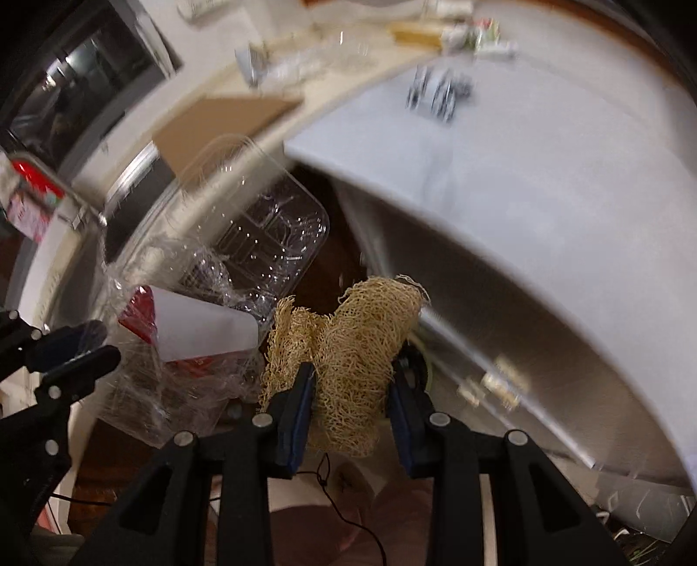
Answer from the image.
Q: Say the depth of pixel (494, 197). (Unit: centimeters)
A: Somewhere near 13.8cm.
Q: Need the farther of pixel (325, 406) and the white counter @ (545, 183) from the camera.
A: I'd go with the white counter @ (545, 183).
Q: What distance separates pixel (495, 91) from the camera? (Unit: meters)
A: It's about 0.179m away.
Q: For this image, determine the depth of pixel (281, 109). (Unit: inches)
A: 9.2in or so.
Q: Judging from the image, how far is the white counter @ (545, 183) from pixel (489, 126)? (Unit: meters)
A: 0.070m or so.
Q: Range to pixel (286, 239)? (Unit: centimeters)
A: It's 33.0cm away.
